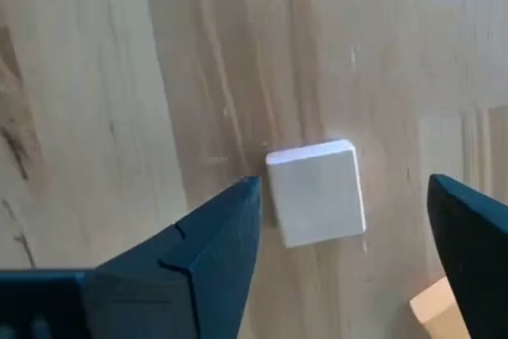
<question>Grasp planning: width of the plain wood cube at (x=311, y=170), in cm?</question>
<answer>3.2 cm</answer>
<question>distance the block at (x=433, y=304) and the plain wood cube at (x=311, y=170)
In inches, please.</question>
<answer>2.8 in</answer>
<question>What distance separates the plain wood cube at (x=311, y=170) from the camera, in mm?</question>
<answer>141 mm</answer>
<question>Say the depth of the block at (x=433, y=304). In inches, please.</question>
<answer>5.9 in</answer>
